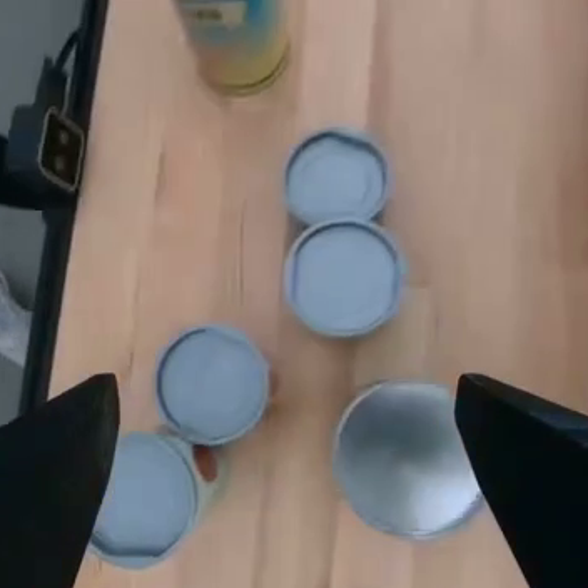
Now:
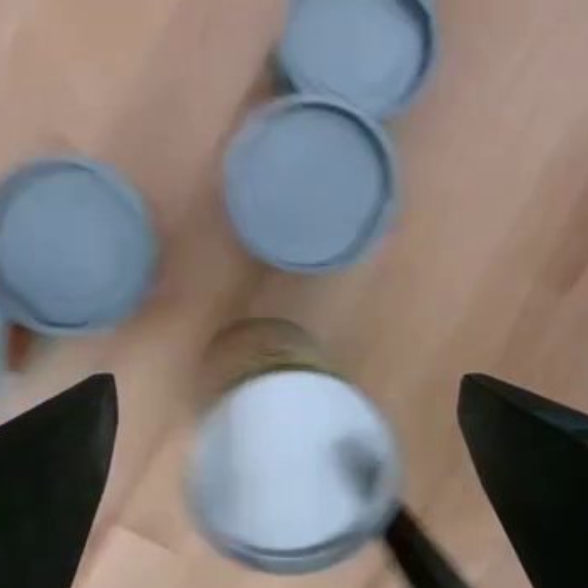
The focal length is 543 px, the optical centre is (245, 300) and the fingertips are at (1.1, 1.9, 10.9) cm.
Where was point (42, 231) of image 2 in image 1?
[191, 379]
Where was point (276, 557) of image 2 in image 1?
[438, 535]
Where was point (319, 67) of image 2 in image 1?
[317, 205]
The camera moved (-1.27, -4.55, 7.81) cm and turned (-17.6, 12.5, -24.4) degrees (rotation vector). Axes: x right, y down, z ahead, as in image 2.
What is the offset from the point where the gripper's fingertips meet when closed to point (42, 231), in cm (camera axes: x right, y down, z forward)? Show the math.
Same point in image 1: (191, 379)
Lens distortion: small
Corrected for the turn = (191, 379) rotated by (17.6, -12.5, 24.4) degrees = (75, 157)
Disparity in y = 157 − 231 = -74 px
Pixels from centre = 157 − 300 = -143 px
Depth = (focal length × move down − pixels from centre × move ahead) ÷ disparity = (543 × (-4.55) − (-143) × 7.81) ÷ (-74) = (-2470.65 − (-1116.83)) ÷ (-74) = -1353.82 ÷ (-74) = 18.3 cm
Right of the camera = (x − centre x) × depth ÷ focal length = (42 − 245) × 18.3 ÷ 543 = -6.8 cm
Down from the camera = (y − centre y) × depth ÷ focal length = (231 − 300) × 18.3 ÷ 543 = -2.3 cm
Offset = (right, down, depth) − fingertips = (-6.8, -2.3, 18.3) − (1.1, 1.9, 10.9) = (-7.9, -4.2, 7.4) cm
Between the fingers? no
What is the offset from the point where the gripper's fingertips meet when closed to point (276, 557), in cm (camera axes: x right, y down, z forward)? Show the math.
Same point in image 1: (438, 535)
Lens distortion: small
Corrected for the turn = (438, 535) rotated by (17.6, -12.5, 24.4) degrees = (237, 382)
Disparity in y = 382 − 557 = -175 px
Pixels from centre = 382 − 300 = 82 px
Depth = (focal length × move down − pixels from centre × move ahead) ÷ disparity = (543 × (-4.55) − 82 × 7.81) ÷ (-175) = (-2470.65 − 640.42) ÷ (-175) = -3111.07 ÷ (-175) = 17.8 cm
Right of the camera = (x − centre x) × depth ÷ focal length = (276 − 245) × 17.8 ÷ 543 = 1.0 cm
Down from the camera = (y − centre y) × depth ÷ focal length = (557 − 300) × 17.8 ÷ 543 = 8.4 cm
Offset = (right, down, depth) − fingertips = (1.0, 8.4, 17.8) − (1.1, 1.9, 10.9) = (-0.1, 6.5, 6.9) cm
Between the fingers? no
